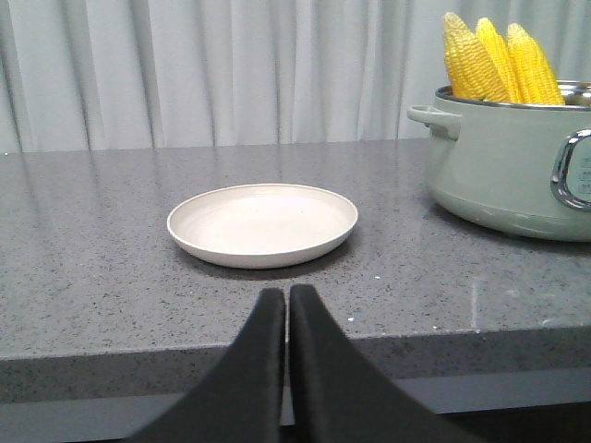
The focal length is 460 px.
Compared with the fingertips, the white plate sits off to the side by 1.0 cm to the left.
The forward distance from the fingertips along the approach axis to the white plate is 35.5 cm.
